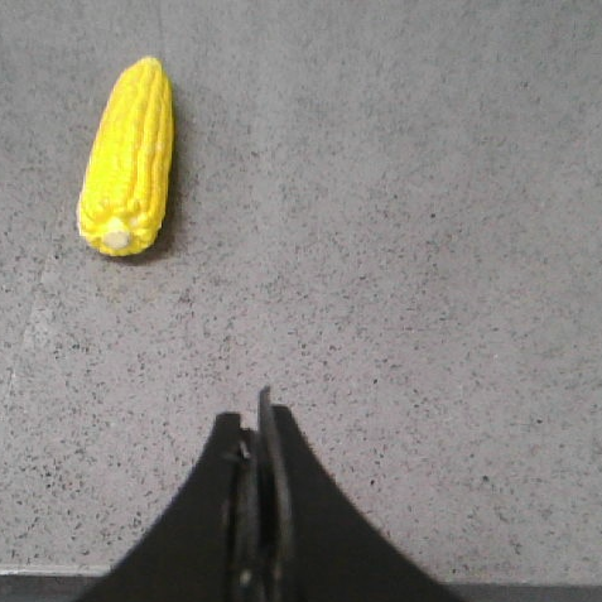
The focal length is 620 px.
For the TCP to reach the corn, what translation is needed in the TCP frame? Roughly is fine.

left 7 centimeters; up 2 centimeters; forward 26 centimeters

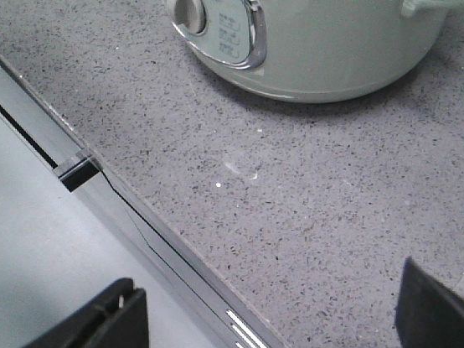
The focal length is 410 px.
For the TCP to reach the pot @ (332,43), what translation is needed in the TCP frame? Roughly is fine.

right 4 centimeters; up 7 centimeters; forward 21 centimeters

